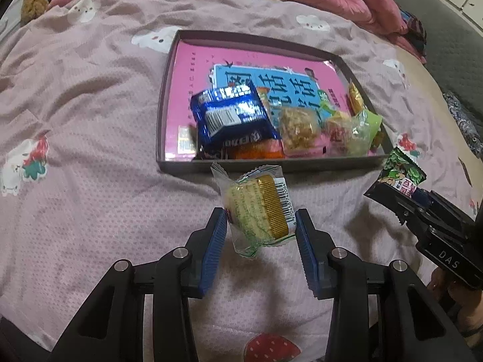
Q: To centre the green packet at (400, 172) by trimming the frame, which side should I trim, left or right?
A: left
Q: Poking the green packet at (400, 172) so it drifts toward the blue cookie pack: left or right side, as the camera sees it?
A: right
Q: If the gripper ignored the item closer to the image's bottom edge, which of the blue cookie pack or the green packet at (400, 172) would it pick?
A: the blue cookie pack
